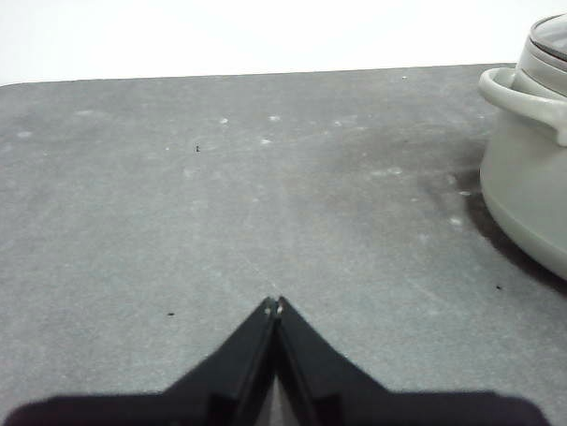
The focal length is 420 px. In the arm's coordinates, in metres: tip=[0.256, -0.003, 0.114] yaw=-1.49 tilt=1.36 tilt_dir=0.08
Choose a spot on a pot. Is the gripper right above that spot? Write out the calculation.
Pot: at (524, 164)
Spot straight below the gripper: below the picture
Error right in the picture ≈ 0.161 m
Error up in the picture ≈ 0.156 m
Picture right, in the arm's axes = (cos(yaw), sin(yaw)) = (cos(-1.49), sin(-1.49)) = (0.081, -0.997)
Picture up, in the arm's axes = (-sin(yaw), cos(yaw)) = (0.997, 0.081)
Move = error right × picture right + error up × picture up = 0.161 × (0.081, -0.997) + 0.156 × (0.997, 0.081) = (0.169, -0.148) m
Goal = tip + move = (0.256, -0.003) + (0.169, -0.148) = (0.425, -0.151) m
Length of the move = √(0.169² + (-0.148)²) = 0.225 m
Lined up (within 0.02 m)? 0.225 ≥ 0.02, so no
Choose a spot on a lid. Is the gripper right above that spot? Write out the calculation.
Lid: at (549, 33)
Spot straight below the gripper: below the picture
Error right in the picture ≈ 0.191 m
Error up in the picture ≈ 0.220 m
Picture right, in the arm's axes = (cos(yaw), sin(yaw)) = (cos(-1.49), sin(-1.49)) = (0.081, -0.997)
Picture up, in the arm's axes = (-sin(yaw), cos(yaw)) = (0.997, 0.081)
Move = error right × picture right + error up × picture up = 0.191 × (0.081, -0.997) + 0.220 × (0.997, 0.081) = (0.235, -0.173) m
Goal = tip + move = (0.256, -0.003) + (0.235, -0.173) = (0.491, -0.176) m
Length of the move = √(0.235² + (-0.173)²) = 0.292 m
Lined up (within 0.02 m)? 0.292 ≥ 0.02, so no
